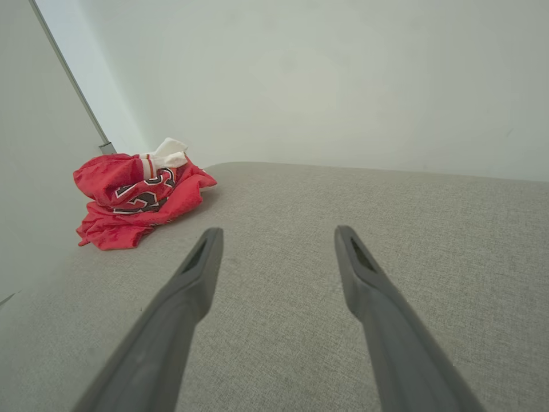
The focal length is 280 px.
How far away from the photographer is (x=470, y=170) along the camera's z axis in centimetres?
48.2

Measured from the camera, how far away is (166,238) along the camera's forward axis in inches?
14.69

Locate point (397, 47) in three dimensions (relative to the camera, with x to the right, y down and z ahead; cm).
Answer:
(20.7, -26.6, 45.5)

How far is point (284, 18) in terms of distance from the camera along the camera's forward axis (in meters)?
0.55

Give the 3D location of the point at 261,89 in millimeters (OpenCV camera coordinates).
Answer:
(-31, -277, 664)

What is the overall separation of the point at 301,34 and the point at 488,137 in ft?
1.27

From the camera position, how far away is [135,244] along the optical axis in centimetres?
38.0

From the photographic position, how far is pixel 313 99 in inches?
23.55

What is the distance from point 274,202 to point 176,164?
0.569 feet

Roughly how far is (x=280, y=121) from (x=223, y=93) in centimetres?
18.8

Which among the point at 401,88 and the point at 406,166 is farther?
the point at 406,166

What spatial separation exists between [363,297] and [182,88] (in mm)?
888

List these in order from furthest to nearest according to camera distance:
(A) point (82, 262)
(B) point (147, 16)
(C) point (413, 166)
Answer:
1. (B) point (147, 16)
2. (C) point (413, 166)
3. (A) point (82, 262)

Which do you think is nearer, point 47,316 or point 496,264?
point 496,264

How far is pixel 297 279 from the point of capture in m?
0.25

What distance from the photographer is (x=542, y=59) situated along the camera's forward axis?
1.158ft

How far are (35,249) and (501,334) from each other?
1.25m

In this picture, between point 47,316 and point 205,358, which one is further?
point 47,316

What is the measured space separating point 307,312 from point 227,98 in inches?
26.06

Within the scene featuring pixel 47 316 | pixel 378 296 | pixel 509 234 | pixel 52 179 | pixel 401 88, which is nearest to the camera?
pixel 378 296

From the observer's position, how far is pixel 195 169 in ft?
1.47

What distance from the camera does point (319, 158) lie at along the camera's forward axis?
0.67m

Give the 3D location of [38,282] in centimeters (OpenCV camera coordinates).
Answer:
(-34.0, 11.0, 40.6)
